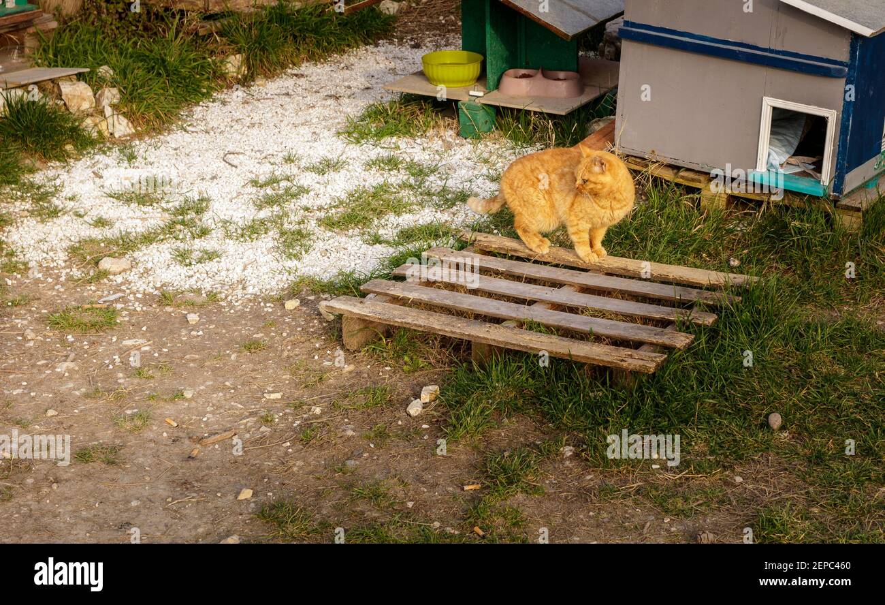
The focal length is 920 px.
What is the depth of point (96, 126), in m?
7.49
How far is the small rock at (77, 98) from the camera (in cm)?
746.1
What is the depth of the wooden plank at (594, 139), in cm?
633.2
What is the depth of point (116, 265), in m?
5.85
